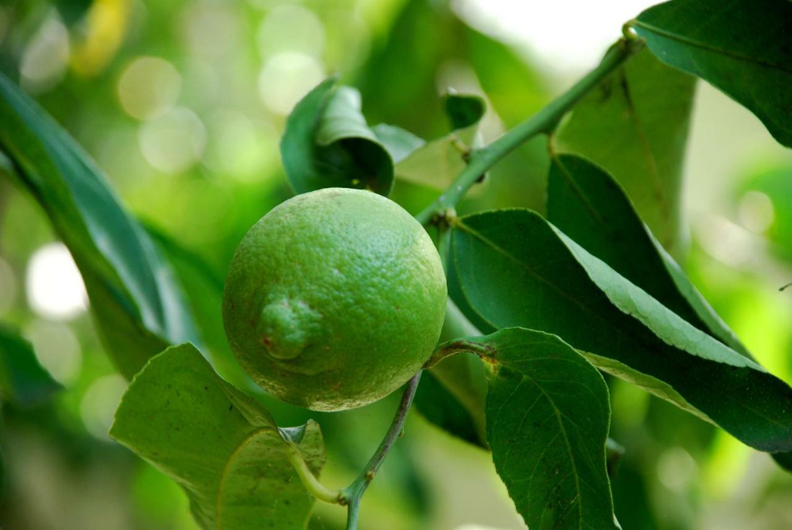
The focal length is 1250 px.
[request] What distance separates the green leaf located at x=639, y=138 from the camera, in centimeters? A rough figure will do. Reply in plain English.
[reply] From the lens, the green leaf located at x=639, y=138 is about 34 cm away.
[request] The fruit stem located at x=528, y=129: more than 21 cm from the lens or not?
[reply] Yes
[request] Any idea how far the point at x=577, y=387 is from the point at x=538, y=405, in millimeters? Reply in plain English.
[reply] The vector from the point at x=577, y=387 to the point at x=538, y=405 has a length of 10 mm.
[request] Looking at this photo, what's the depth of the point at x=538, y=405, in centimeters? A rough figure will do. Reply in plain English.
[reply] The camera is separated from the point at x=538, y=405 by 26 cm.
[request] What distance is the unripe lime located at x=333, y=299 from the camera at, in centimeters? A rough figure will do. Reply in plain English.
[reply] The unripe lime located at x=333, y=299 appears at a camera distance of 25 cm.
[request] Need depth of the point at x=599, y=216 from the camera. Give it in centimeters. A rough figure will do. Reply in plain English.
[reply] The point at x=599, y=216 appears at a camera distance of 32 cm.
